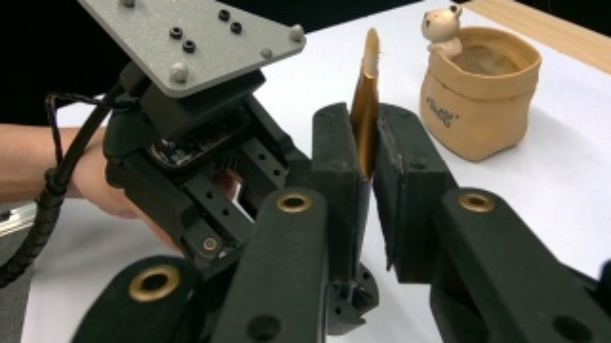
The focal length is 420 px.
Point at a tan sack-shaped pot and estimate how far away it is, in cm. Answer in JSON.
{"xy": [476, 90], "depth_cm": 27.4}
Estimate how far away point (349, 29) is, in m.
0.522
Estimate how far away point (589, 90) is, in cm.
36.9
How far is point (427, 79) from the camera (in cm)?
32.1
